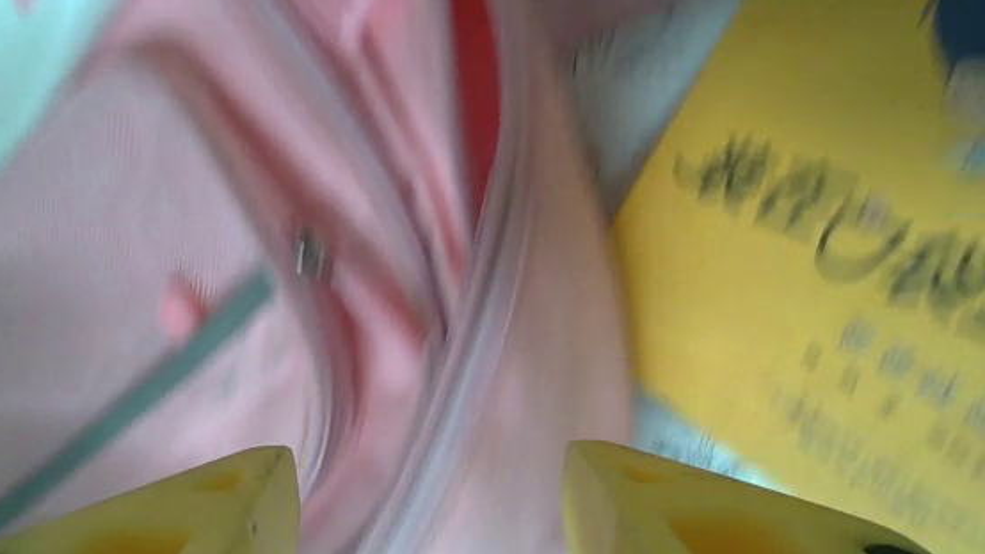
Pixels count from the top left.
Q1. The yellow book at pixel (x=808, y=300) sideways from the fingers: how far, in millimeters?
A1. 84 mm to the right or so.

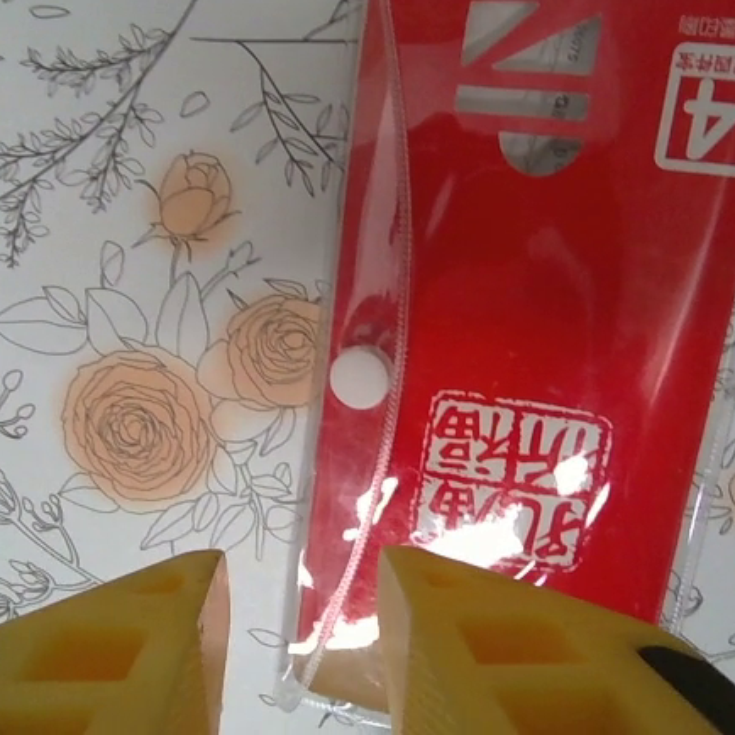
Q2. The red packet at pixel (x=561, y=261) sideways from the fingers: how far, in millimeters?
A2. 52 mm to the right or so.

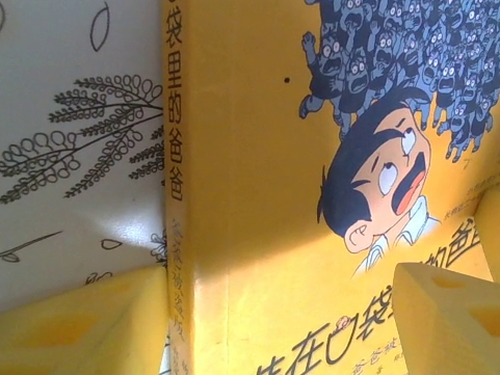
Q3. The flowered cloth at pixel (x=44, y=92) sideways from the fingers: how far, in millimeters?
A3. 42 mm to the left or so.

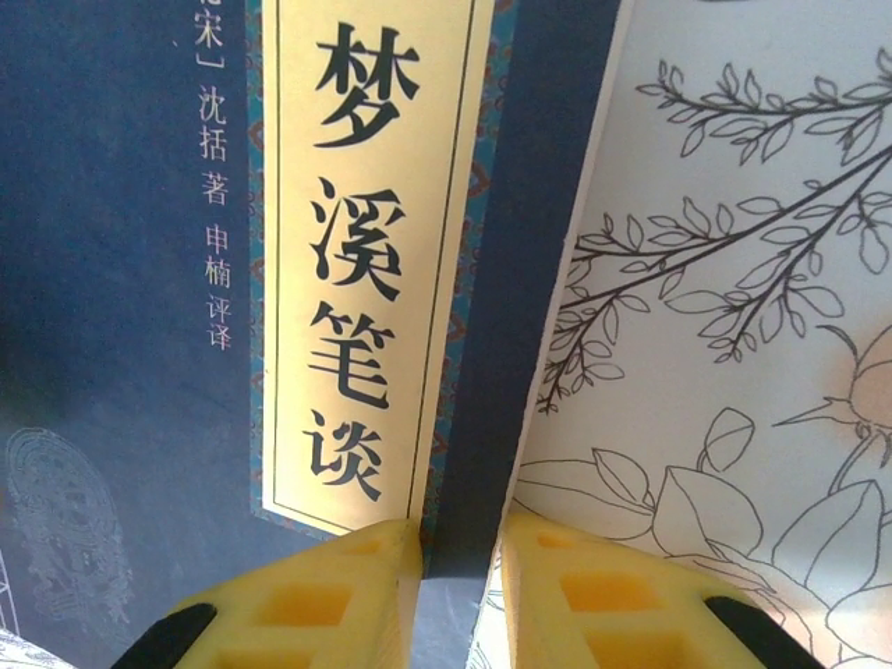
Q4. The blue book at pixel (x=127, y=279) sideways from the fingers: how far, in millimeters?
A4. 57 mm to the left or so.

